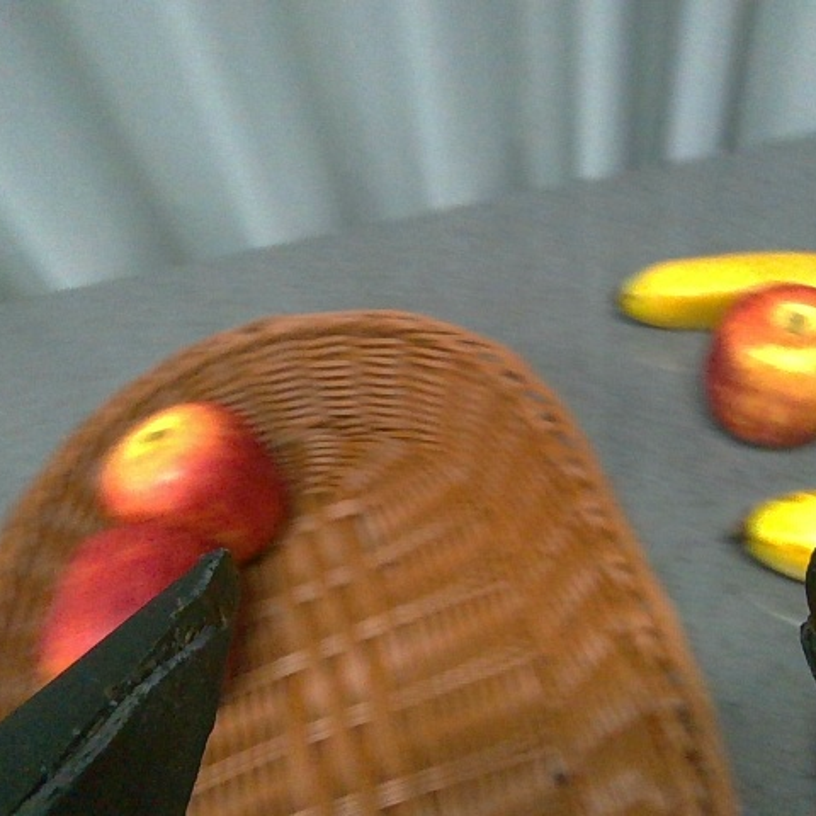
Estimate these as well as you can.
- required lateral move for the red apple at pixel (x=191, y=468): Left
- fingertip centering move for the apple basket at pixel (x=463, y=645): 0.3 centimetres to the left / 14.7 centimetres down
